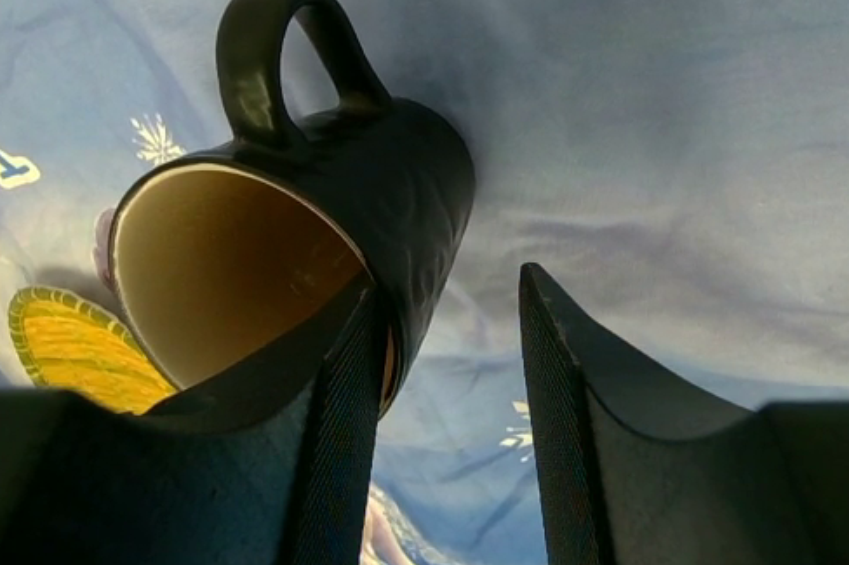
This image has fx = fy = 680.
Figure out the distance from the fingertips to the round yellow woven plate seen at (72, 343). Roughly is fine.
32 centimetres.
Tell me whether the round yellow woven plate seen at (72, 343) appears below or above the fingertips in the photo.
Below.
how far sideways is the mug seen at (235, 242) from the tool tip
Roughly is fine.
Left by 5 centimetres.
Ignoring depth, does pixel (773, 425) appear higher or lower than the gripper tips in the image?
Lower.
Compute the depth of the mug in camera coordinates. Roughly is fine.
16 centimetres.
